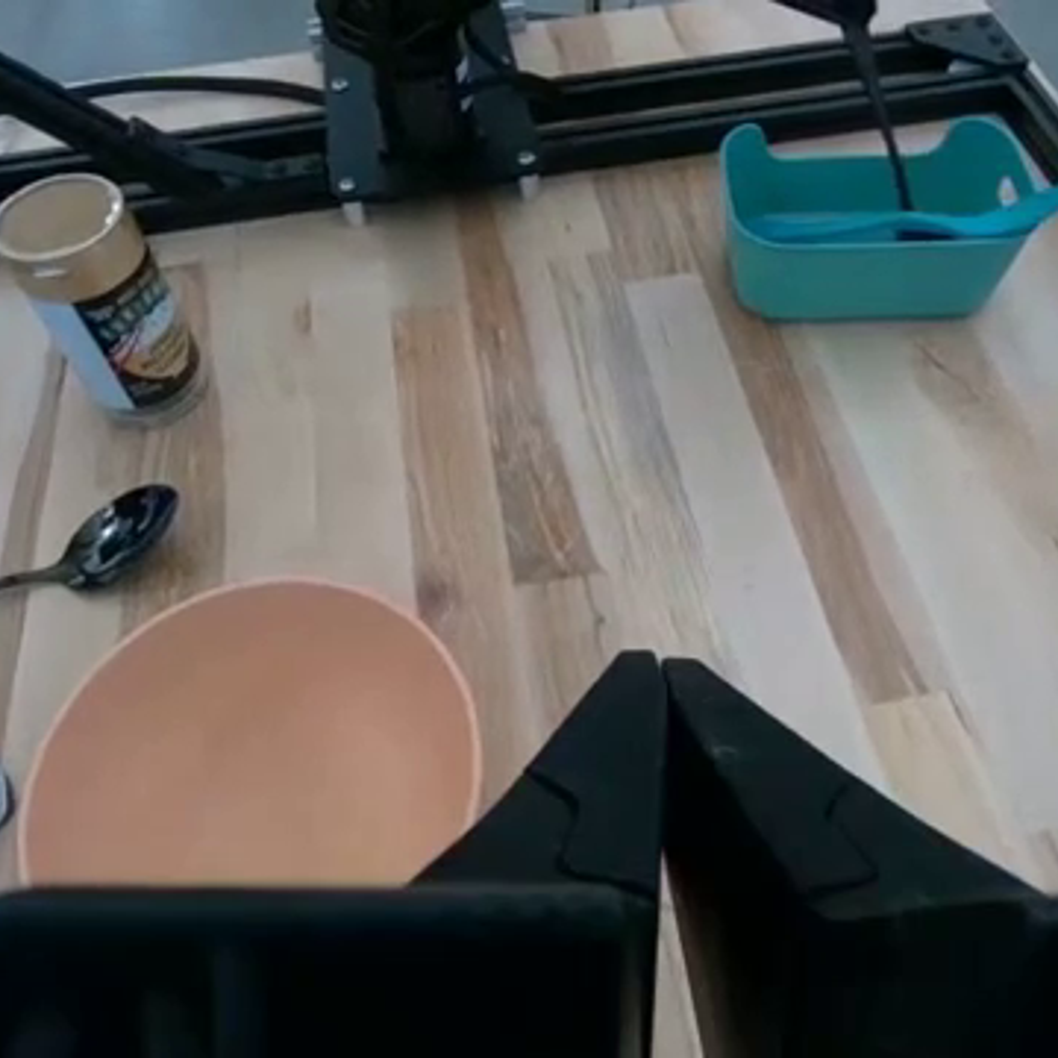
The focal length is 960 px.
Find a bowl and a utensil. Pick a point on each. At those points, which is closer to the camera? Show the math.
Bowl: at (263, 745), depth ~ 37.2 cm
Utensil: at (119, 533), depth ~ 43.0 cm
Depths: 37.2 < 43.0
Answer: bowl
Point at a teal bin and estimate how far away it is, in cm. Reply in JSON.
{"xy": [862, 274], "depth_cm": 47.7}
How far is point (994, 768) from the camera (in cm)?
37.7
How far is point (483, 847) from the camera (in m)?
0.063
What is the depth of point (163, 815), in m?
0.351
